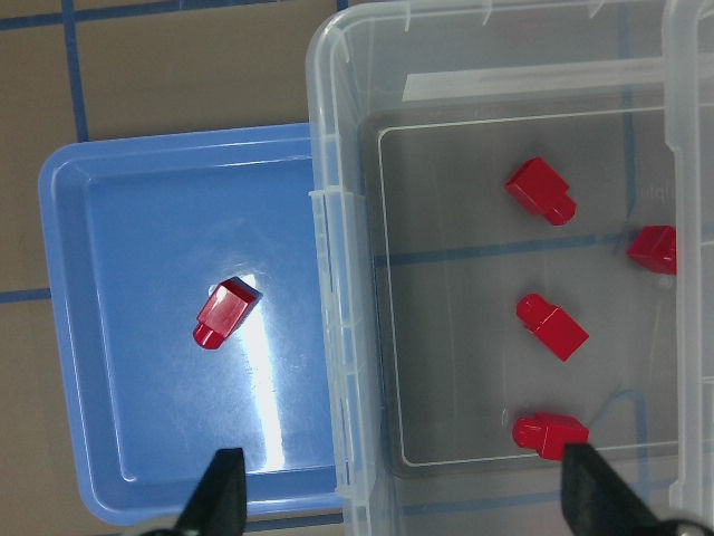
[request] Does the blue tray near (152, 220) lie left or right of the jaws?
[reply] left
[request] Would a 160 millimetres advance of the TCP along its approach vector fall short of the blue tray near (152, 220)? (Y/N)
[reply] Y
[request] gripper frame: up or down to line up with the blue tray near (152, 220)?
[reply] up
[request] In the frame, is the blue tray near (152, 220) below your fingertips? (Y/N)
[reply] N
